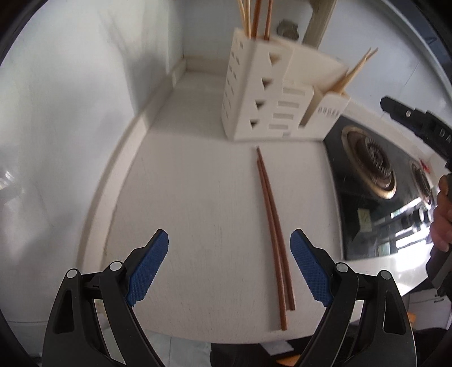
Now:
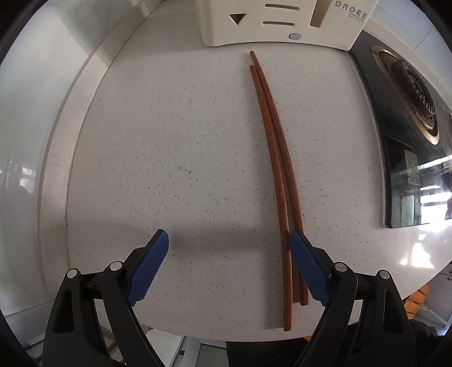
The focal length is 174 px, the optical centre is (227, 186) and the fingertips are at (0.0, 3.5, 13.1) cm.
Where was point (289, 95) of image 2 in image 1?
[280, 180]
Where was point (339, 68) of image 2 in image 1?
[314, 155]
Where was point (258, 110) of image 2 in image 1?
[261, 191]
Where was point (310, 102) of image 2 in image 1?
[293, 184]
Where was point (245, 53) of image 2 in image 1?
[253, 147]
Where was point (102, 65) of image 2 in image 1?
[144, 127]
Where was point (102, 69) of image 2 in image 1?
[143, 131]
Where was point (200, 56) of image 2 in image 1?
[222, 146]
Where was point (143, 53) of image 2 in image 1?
[178, 130]
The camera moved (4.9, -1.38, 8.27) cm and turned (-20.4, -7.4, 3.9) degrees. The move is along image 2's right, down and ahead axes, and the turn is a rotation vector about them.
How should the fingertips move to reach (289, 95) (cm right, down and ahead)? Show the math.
In image 1: (280, 180)
Lens distortion: too large to triangulate
Depth by eye ≈ 14.2 cm
Right of the camera ≈ 5.9 cm
Down from the camera ≈ -8.6 cm
Offset = (right, down, depth) - fingertips = (5.9, -8.6, 14.2) - (0.0, 3.5, 13.1) = (5.9, -12.1, 1.1) cm
If I closed now, would that point be between the fingertips? no
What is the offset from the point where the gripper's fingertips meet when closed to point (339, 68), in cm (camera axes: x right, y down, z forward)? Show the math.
In image 1: (314, 155)
Lens distortion: too large to triangulate
Depth by eye ≈ 15.0 cm
Right of the camera ≈ 14.3 cm
Down from the camera ≈ -15.2 cm
Offset = (right, down, depth) - fingertips = (14.3, -15.2, 15.0) - (0.0, 3.5, 13.1) = (14.3, -18.7, 1.9) cm
If I closed now, would that point be between the fingertips? no
